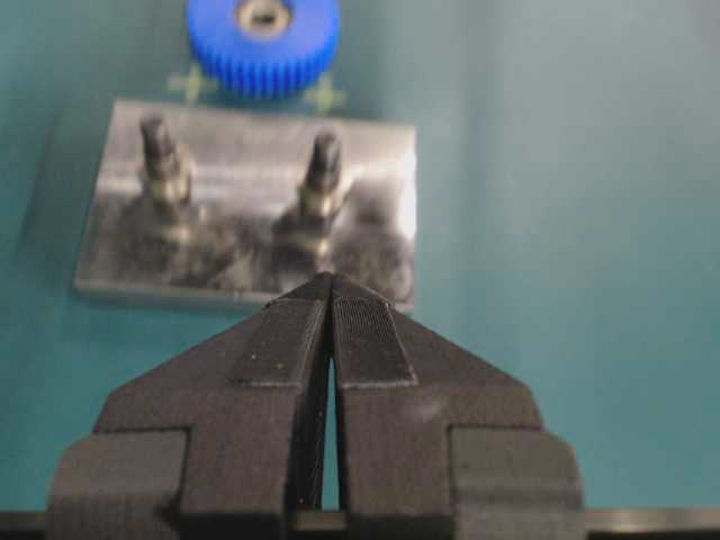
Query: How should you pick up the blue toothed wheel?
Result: Grip it gently on opposite sides of its rim so that the teeth aren't damaged.
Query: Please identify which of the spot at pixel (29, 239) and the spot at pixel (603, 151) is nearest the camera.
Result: the spot at pixel (29, 239)
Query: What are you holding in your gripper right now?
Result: Nothing can be seen held between the gripper's fingers.
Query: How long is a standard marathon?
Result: About 42.2 kilometres
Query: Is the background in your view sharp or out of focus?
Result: The background looks soft and out of focus.
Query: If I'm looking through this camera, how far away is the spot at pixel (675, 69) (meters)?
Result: 0.417 m
